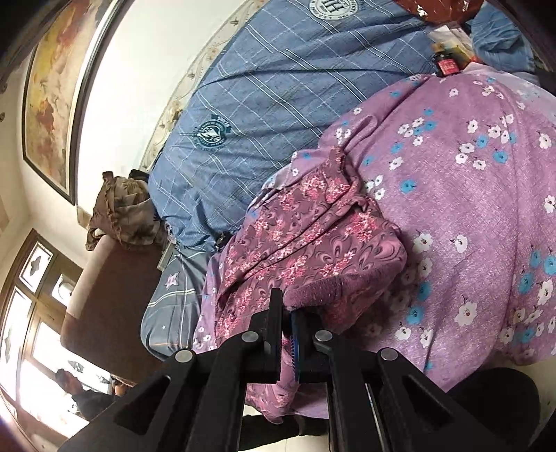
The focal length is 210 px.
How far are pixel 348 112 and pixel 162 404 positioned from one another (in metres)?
0.56

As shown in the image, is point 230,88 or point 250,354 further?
point 230,88

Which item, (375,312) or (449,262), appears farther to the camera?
(375,312)

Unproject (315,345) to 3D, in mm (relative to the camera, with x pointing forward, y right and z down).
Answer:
(77, 13, 42)

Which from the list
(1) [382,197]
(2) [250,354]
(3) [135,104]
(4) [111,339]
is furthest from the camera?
(3) [135,104]

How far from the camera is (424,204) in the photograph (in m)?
0.22

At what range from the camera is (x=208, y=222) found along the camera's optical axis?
776 millimetres

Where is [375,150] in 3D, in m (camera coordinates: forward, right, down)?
(0.346, 0.173, -0.163)

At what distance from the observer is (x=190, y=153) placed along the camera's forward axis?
0.65m

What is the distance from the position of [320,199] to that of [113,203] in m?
0.94

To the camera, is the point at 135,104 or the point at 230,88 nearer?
the point at 230,88

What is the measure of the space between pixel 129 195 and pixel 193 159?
46.8 centimetres

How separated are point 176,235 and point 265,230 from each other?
0.56m

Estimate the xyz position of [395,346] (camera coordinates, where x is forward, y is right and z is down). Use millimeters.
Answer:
(187, 123, 118)

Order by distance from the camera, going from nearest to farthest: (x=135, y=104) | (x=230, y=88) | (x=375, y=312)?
(x=375, y=312) < (x=230, y=88) < (x=135, y=104)

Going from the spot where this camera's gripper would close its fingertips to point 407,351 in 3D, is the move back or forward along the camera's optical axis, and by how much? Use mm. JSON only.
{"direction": "forward", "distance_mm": 45}

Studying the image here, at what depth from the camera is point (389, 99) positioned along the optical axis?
0.34m

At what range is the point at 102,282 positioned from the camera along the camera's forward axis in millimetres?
661

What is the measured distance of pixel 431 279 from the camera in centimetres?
17.7

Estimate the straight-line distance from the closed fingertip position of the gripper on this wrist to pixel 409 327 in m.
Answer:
0.15

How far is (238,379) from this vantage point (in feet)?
0.19

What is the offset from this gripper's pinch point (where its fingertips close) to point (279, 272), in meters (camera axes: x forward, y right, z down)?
(0.263, -0.005, 0.026)

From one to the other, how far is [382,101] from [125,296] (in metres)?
1.10

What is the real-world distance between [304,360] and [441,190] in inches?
10.06

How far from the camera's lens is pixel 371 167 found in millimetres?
339

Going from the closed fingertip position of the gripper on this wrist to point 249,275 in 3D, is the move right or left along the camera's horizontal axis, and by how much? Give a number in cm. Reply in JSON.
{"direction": "left", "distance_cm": 7.2}

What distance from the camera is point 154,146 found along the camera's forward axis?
89.2 cm
